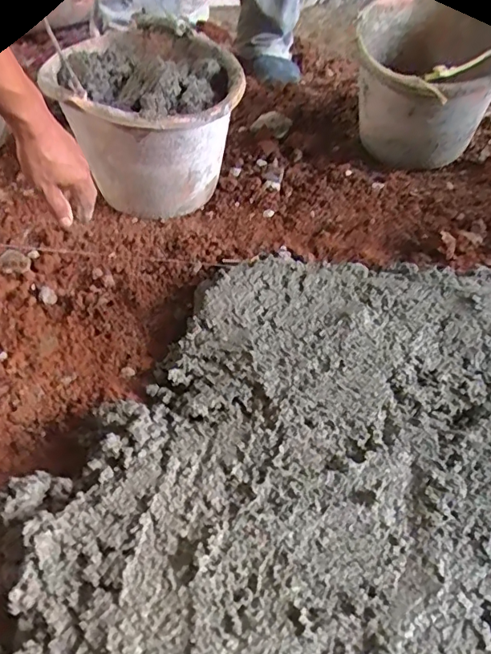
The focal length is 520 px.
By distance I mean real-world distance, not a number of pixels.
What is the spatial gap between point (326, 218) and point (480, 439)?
0.431m

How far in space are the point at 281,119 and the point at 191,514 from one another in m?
0.782

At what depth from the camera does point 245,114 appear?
1.042m

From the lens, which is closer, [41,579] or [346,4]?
[41,579]

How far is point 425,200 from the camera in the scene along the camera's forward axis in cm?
80.4

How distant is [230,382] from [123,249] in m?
0.309

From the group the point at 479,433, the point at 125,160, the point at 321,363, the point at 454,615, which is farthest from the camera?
the point at 125,160

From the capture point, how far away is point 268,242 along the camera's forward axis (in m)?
0.758

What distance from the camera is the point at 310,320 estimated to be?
559 millimetres

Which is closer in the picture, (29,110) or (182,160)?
(29,110)

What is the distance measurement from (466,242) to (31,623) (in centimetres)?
64.3

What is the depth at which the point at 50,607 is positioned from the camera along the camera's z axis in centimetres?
36.8

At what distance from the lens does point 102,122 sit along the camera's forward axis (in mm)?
666

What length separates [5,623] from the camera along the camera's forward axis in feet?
1.289

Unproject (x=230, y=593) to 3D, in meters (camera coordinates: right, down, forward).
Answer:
(-0.011, 0.189, 0.366)

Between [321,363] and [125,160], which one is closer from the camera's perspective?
[321,363]

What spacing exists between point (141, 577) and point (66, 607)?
0.055 m

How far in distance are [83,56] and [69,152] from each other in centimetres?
27.0

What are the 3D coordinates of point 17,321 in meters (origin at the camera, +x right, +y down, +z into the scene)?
(-0.283, -0.006, 0.641)

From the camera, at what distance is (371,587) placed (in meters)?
0.365

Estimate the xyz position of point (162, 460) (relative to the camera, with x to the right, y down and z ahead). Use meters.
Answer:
(-0.071, 0.114, 0.441)

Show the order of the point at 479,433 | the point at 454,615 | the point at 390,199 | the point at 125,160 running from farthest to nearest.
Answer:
the point at 390,199, the point at 125,160, the point at 479,433, the point at 454,615

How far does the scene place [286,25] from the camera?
1.136 m
